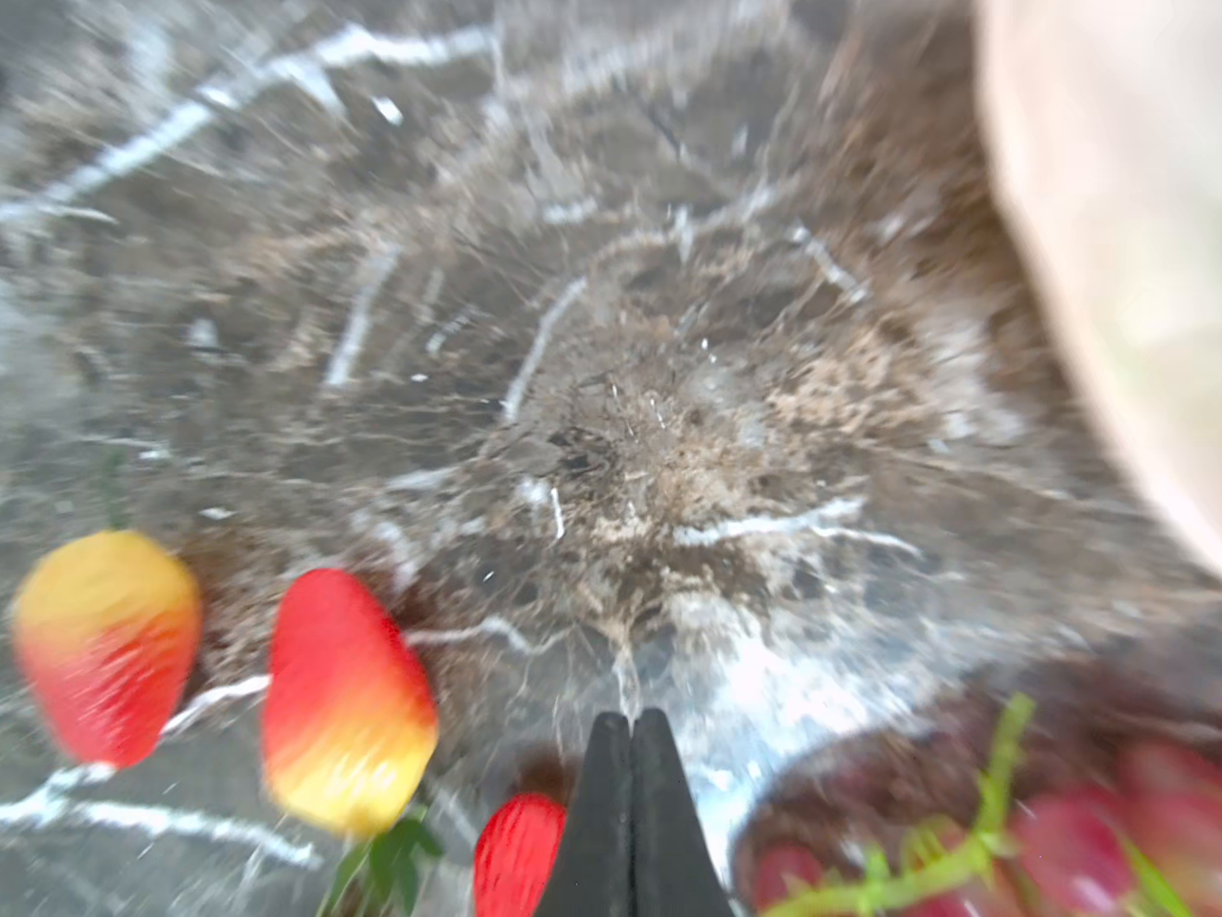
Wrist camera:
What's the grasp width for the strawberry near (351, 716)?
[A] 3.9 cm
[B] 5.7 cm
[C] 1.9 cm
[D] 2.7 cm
A

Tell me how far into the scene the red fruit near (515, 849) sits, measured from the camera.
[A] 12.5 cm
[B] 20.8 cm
A

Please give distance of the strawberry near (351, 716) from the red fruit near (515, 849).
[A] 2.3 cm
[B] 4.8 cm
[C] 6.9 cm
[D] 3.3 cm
B

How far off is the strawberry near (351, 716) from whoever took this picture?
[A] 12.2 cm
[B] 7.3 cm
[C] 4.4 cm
A

